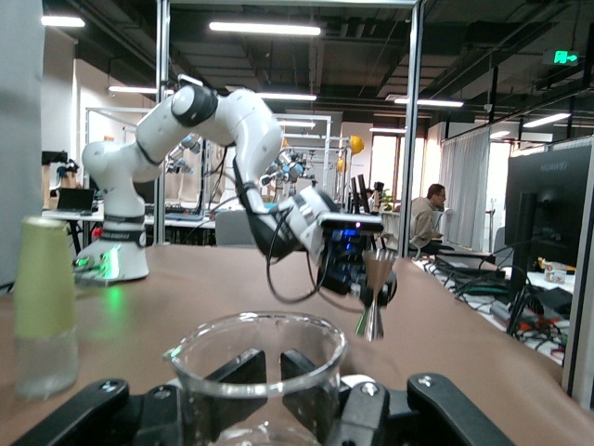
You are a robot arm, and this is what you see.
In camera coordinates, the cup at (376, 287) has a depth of 55 cm.
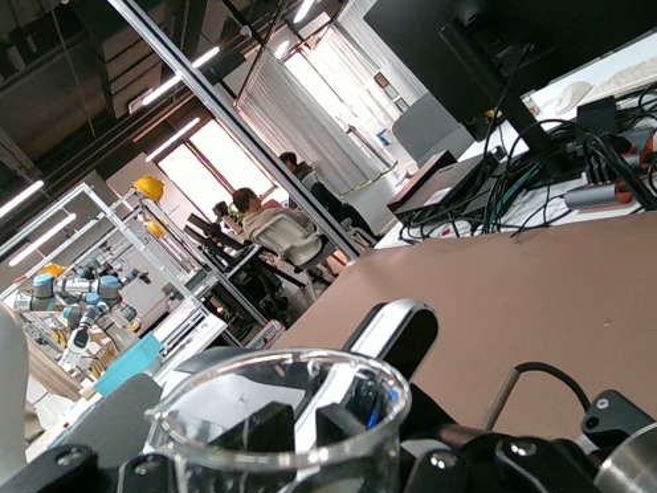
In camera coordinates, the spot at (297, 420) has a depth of 15 cm.
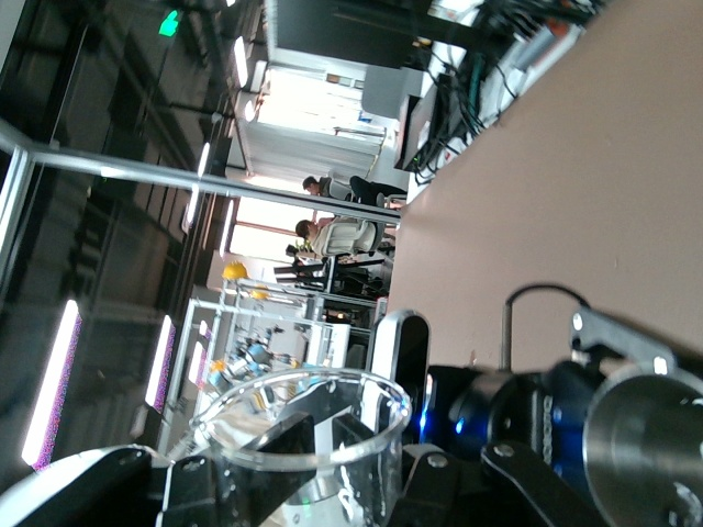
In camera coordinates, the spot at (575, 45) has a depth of 55 cm.
